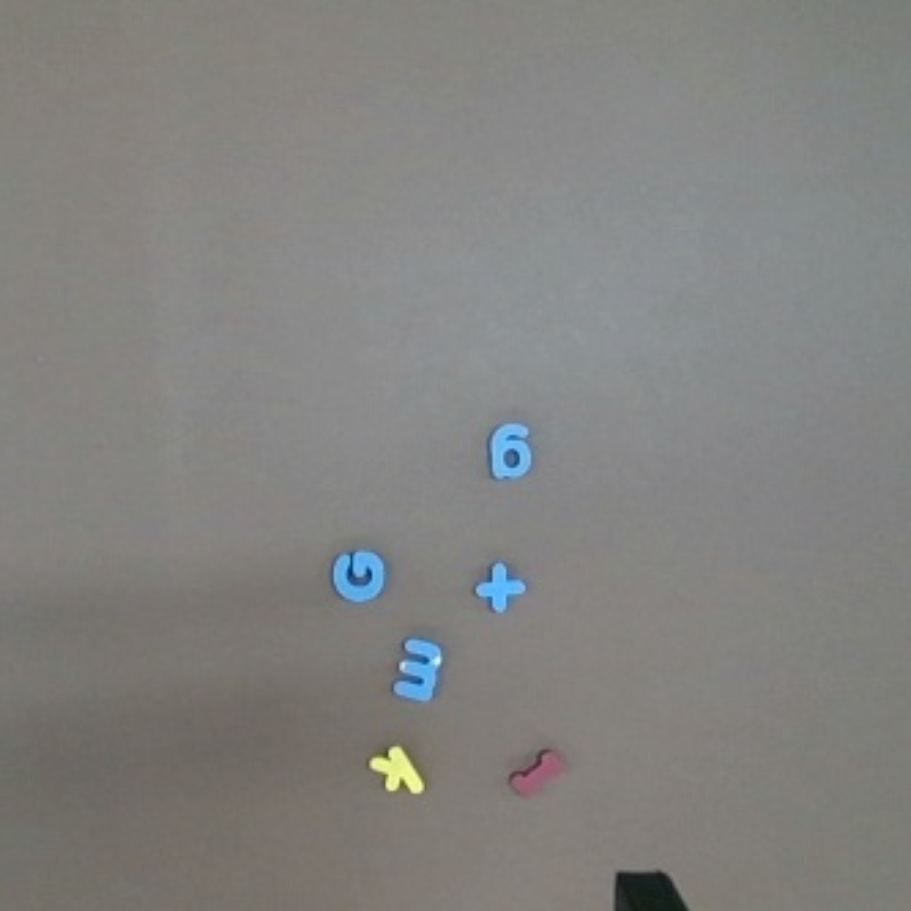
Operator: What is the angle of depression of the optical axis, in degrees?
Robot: 86°
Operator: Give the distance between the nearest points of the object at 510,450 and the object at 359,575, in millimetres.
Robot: 86mm
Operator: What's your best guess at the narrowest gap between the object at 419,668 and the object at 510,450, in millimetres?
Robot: 109mm
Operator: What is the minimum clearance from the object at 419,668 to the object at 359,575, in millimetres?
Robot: 36mm
